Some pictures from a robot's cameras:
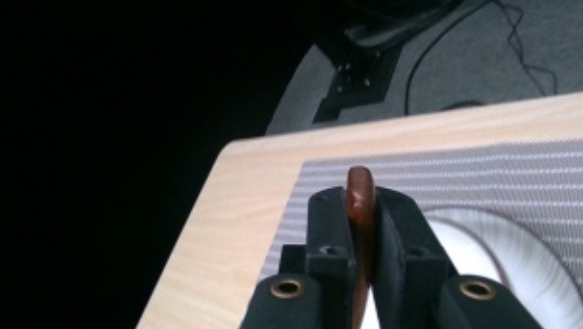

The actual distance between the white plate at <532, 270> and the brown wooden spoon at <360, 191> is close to 19.5 centimetres.
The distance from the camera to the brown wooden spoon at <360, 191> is 10.5 centimetres.
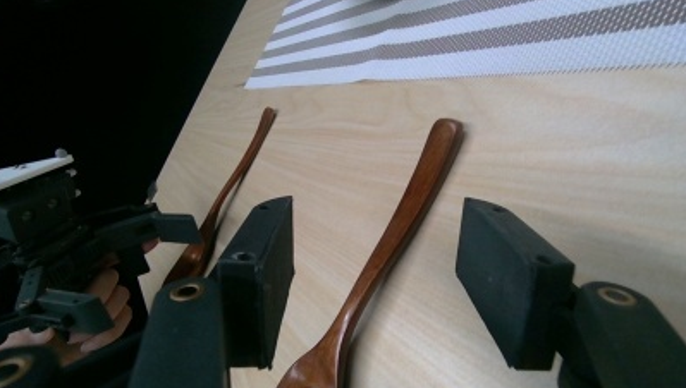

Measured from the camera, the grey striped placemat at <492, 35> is 17.6 centimetres away.
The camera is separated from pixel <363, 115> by 22.9 centimetres.
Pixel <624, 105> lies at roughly 12.1 centimetres from the camera.
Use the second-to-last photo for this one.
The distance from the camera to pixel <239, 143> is 61.1 centimetres.
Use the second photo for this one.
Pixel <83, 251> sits 27.0 centimetres from the camera.
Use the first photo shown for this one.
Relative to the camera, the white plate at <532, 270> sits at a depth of 24.0 centimetres.
